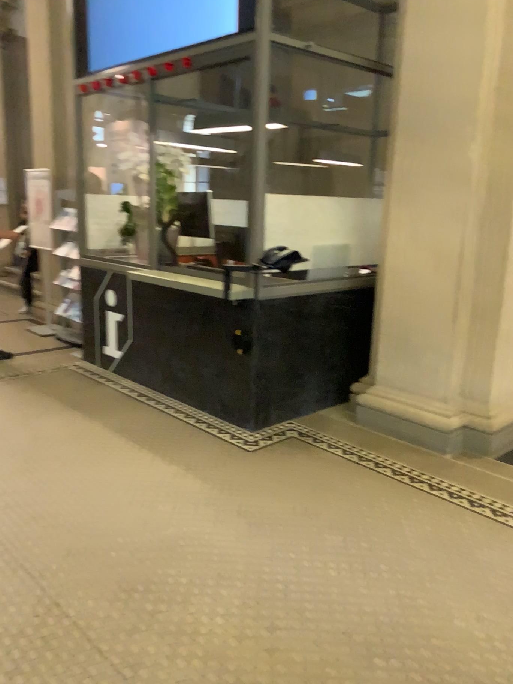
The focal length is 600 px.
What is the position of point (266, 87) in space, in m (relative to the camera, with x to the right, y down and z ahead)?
(0.06, -1.54, 3.60)

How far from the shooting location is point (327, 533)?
9.24 feet

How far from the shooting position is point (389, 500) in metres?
3.15

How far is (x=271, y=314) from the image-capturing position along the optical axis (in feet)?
13.2

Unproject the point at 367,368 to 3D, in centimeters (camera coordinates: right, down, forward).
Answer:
(88, 21, 472)

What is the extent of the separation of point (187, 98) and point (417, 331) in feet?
8.09

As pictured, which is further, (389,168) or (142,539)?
(389,168)

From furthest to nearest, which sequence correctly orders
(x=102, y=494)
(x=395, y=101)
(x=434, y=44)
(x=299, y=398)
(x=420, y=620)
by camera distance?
(x=299, y=398), (x=395, y=101), (x=434, y=44), (x=102, y=494), (x=420, y=620)

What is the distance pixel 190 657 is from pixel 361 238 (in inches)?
132

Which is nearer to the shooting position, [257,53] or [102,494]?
[102,494]

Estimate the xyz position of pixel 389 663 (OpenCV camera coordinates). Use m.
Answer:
(0.45, 1.09, 2.03)

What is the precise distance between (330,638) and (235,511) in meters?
0.96

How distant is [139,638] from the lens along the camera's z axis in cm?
211

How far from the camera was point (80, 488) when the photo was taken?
3.17 meters

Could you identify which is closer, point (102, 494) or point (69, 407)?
point (102, 494)

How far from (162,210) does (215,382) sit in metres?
1.57

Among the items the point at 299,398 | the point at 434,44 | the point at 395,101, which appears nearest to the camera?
the point at 434,44

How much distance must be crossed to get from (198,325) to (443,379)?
1.73m

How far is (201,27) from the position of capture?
405cm

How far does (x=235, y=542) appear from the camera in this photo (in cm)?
272

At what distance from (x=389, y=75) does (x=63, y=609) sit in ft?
11.6

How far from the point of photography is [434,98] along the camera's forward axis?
358 centimetres

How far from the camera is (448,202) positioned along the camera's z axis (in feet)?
11.9
